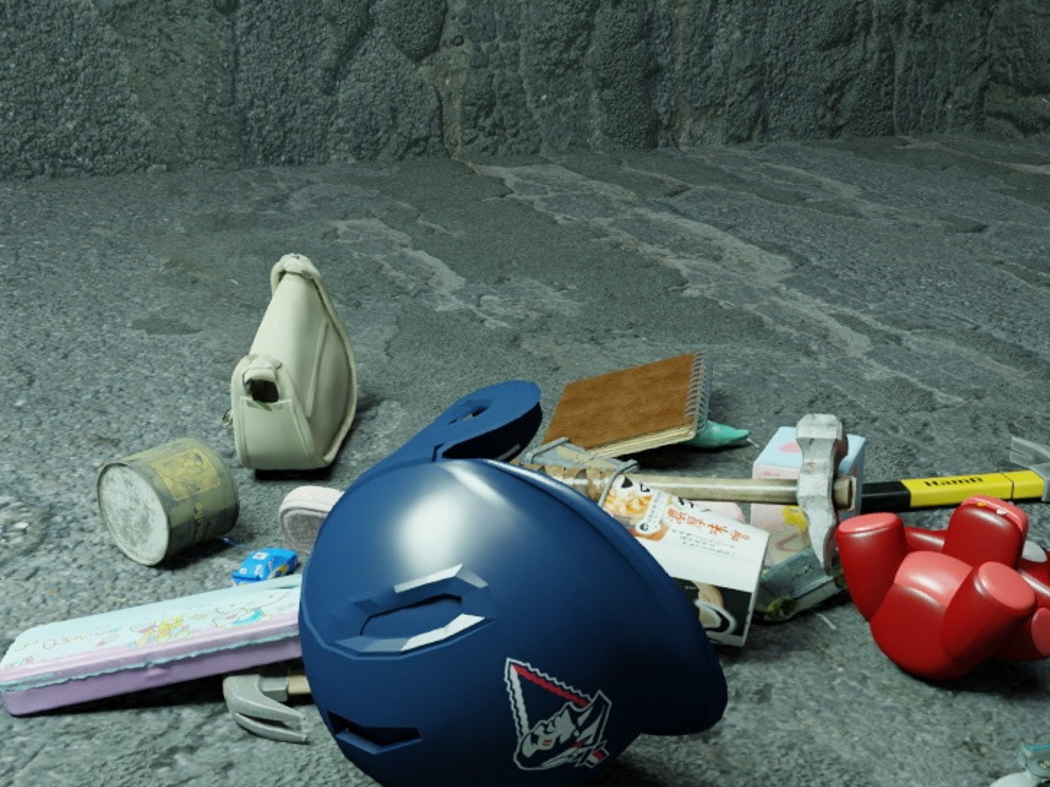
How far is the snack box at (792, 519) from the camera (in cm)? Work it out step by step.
Edges: (782, 426), (782, 562)
True size ≈ 11.5 cm
Apparent size = 562 - 426 = 136 px
Focal length ≈ 1330 px
Depth = focal length · true size / apparent size = 1330 · 11.5 / 136 = 112.5 cm
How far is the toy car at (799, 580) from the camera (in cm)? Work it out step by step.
Edges: (754, 613), (842, 569)
True size ≈ 7.7 cm
Apparent size = √((842 - 754)² + (613 - 569)²) = 98 px
Depth = focal length · true size / apparent size = 1330 · 7.7 / 98 = 104.5 cm
